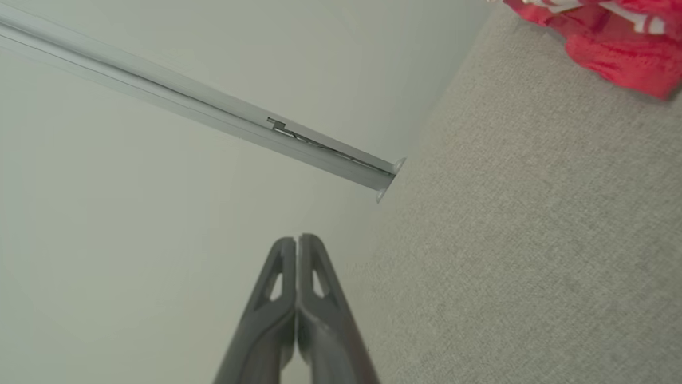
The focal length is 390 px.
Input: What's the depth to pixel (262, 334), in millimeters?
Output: 70 mm
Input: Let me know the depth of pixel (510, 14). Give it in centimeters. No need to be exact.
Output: 36 cm
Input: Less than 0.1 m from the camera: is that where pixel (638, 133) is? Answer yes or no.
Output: no
